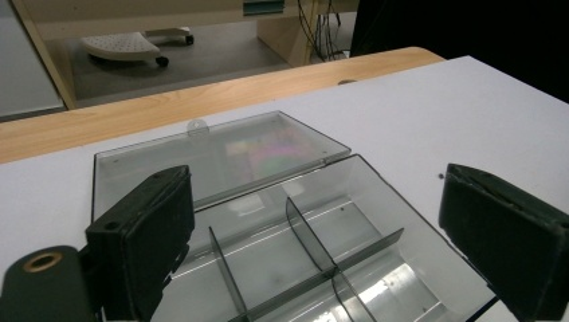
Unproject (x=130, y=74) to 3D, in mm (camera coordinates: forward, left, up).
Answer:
(1608, 855, 482)

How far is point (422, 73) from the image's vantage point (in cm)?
44.4

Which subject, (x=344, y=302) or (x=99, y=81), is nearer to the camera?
(x=344, y=302)

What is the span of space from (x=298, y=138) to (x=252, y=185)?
109mm

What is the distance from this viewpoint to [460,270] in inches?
6.60

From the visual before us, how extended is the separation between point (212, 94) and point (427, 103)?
0.282m

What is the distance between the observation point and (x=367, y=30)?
3.983ft

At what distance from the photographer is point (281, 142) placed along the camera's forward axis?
28.8 cm

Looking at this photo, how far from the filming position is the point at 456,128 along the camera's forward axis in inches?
13.56

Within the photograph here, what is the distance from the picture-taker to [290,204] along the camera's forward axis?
0.690ft

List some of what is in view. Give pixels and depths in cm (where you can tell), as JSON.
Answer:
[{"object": "lid", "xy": [222, 152], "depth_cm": 27.3}, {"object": "box", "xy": [363, 247]}]

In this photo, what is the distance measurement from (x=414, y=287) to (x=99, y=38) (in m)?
1.987

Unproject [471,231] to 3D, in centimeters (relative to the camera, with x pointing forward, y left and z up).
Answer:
(8.0, -5.2, -1.9)

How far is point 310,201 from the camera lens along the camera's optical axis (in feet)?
0.769

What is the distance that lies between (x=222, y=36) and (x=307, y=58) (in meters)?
0.749

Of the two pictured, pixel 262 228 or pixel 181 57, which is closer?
pixel 262 228

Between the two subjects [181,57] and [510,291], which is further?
[181,57]

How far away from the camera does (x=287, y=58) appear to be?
188.6cm
